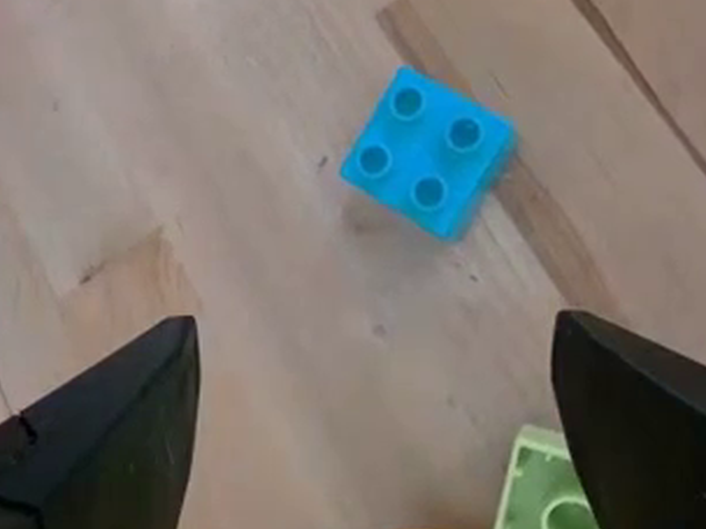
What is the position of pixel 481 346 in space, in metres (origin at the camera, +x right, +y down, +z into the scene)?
(0.033, 0.021, 0.198)

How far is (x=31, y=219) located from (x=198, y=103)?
0.070 meters

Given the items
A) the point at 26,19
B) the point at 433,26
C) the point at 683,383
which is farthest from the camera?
the point at 26,19

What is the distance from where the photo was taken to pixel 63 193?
240 mm

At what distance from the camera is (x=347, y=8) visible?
212 millimetres

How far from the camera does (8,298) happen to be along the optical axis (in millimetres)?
246

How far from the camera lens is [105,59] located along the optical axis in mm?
237

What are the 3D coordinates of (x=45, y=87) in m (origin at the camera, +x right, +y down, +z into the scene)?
(-0.102, -0.059, 0.244)

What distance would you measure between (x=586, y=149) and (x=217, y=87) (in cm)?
10.7

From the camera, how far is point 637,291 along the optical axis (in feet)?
0.613

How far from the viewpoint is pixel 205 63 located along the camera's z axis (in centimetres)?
22.5

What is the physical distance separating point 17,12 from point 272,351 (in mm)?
147

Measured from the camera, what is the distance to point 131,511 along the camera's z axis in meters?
0.078

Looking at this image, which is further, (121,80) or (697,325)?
(121,80)

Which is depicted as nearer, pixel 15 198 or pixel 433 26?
pixel 433 26

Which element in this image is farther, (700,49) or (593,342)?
(700,49)

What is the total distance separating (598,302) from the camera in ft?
0.622

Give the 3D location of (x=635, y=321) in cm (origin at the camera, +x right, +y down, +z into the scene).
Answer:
(6.8, 1.4, 18.7)

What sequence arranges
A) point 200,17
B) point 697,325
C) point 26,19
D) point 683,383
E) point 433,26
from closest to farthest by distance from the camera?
point 683,383
point 697,325
point 433,26
point 200,17
point 26,19

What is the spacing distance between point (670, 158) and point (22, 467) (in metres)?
0.166

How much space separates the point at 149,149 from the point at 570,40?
0.126 m

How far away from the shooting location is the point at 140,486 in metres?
0.080

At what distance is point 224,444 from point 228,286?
4.6cm
